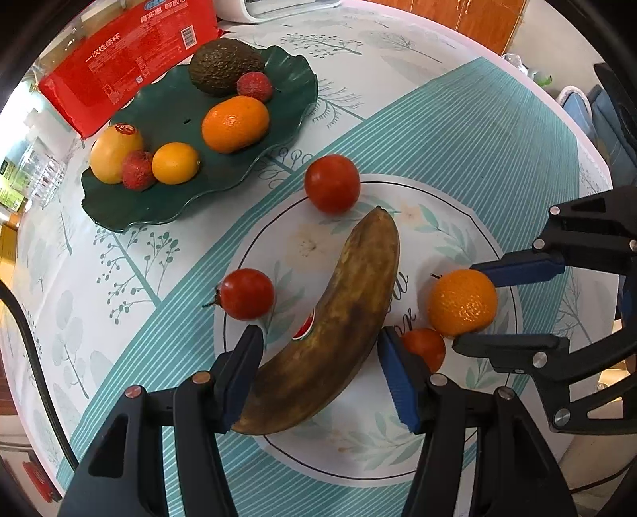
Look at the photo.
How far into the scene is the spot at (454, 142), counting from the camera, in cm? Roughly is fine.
Estimated at 17 centimetres.
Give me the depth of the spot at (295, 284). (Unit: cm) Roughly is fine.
The spot at (295, 284) sits about 14 centimetres away.
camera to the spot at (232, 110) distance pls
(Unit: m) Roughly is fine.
Estimated at 0.13 metres.
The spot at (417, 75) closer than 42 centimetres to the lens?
yep
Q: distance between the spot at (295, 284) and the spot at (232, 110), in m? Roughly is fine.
About 0.12 metres.
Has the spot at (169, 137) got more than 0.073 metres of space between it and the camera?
yep
